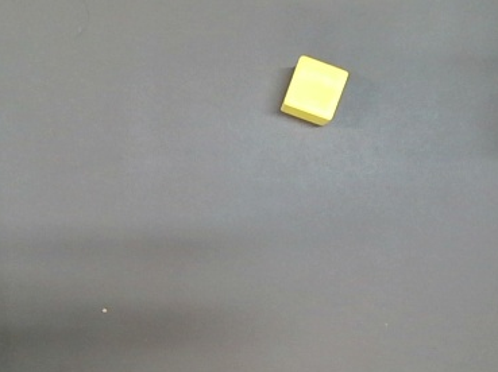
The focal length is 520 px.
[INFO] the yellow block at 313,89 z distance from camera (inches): 20.0
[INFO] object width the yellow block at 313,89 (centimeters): 5.3
